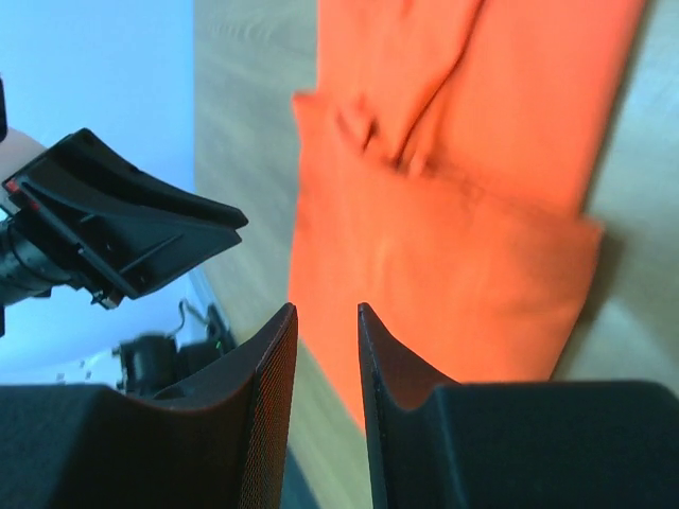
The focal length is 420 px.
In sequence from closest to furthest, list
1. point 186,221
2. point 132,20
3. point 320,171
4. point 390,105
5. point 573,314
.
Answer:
1. point 573,314
2. point 390,105
3. point 186,221
4. point 320,171
5. point 132,20

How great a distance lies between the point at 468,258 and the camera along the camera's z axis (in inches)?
7.61

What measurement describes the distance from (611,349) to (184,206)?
0.822 feet

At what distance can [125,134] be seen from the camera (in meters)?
0.684

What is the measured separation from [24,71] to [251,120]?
39.9 centimetres

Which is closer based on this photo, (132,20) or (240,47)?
(240,47)

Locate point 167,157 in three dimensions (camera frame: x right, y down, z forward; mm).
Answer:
(-311, -176, 734)

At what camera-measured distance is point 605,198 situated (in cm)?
14.6

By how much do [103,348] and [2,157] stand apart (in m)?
0.726

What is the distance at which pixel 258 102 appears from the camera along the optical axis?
1.385ft

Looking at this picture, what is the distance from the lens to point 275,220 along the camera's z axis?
0.417 metres

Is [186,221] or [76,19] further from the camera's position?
[76,19]

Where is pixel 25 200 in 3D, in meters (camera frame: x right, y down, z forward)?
(-0.182, -0.032, 0.237)

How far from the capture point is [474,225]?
185 mm

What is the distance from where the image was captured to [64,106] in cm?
62.7

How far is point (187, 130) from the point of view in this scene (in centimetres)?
72.8

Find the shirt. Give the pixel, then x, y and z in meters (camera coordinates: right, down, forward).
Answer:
(446, 244), at (0.051, -0.006, 0.204)

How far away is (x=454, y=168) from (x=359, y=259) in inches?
4.13
